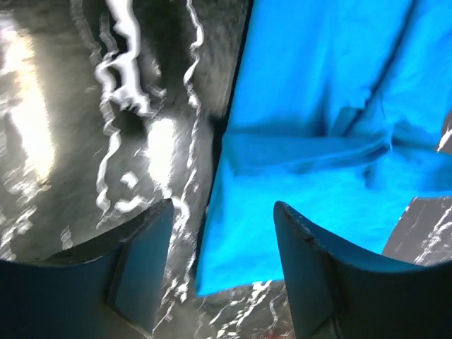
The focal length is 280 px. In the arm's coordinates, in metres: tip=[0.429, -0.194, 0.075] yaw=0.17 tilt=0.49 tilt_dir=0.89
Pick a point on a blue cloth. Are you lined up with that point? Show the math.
Blue cloth: at (342, 99)
Where the gripper would land: (194, 159)
Gap right in the picture ≈ 0.110 m
Gap up in the picture ≈ 0.036 m
Picture right, in the arm's axes = (cos(yaw), sin(yaw)) = (cos(0.17), sin(0.17)) = (0.986, 0.169)
Picture up, in the arm's axes = (-sin(yaw), cos(yaw)) = (-0.169, 0.986)
Move = gap right × picture right + gap up × picture up = 0.110 × (0.986, 0.169) + 0.036 × (-0.169, 0.986) = (0.102, 0.054) m
Goal = tip + move = (0.429, -0.194) + (0.102, 0.054) = (0.531, -0.140) m
Distance to move = √(0.102² + 0.054²) = 0.115 m
Lined up (within 0.02 m)? 0.115 ≥ 0.02, so no
